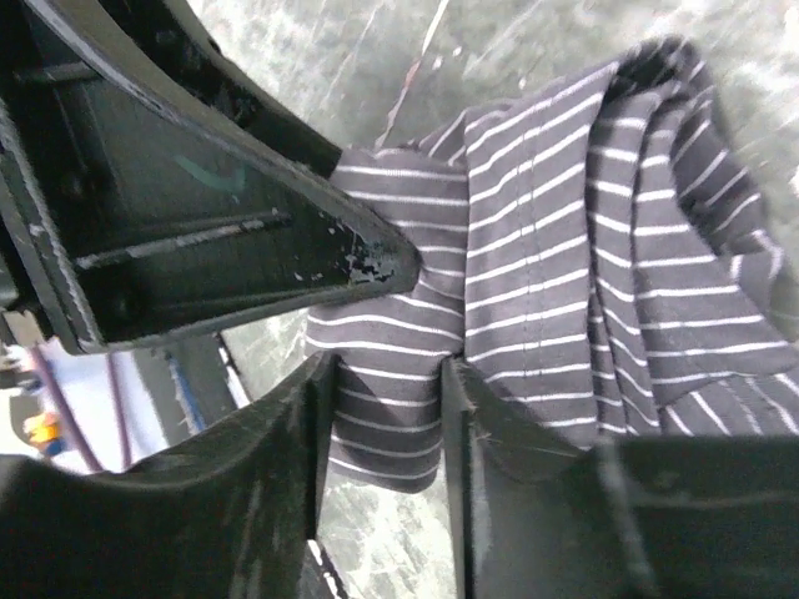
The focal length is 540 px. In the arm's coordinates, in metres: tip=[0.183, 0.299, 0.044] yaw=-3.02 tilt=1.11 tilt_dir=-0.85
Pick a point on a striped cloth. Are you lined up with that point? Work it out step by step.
Striped cloth: pixel (571, 251)
Spot straight below the gripper: (390, 364)
Error right in the picture ~ 0.053 m
Error up in the picture ~ 0.029 m
Picture right, in the arm's axes = (cos(yaw), sin(yaw)) = (cos(-3.02), sin(-3.02)) = (-0.993, -0.121)
Picture up, in the arm's axes = (-sin(yaw), cos(yaw)) = (0.121, -0.993)
Move = error right * picture right + error up * picture up = 0.053 * (-0.993, -0.121) + 0.029 * (0.121, -0.993) = (-0.049, -0.035) m
Goal = tip + move = (0.183, 0.299) + (-0.049, -0.035) = (0.134, 0.264) m
Distance to move = sqrt((-0.049)**2 + (-0.035)**2) = 0.060 m
Lined up (within 0.02 m)? 0.060 >= 0.02, so no
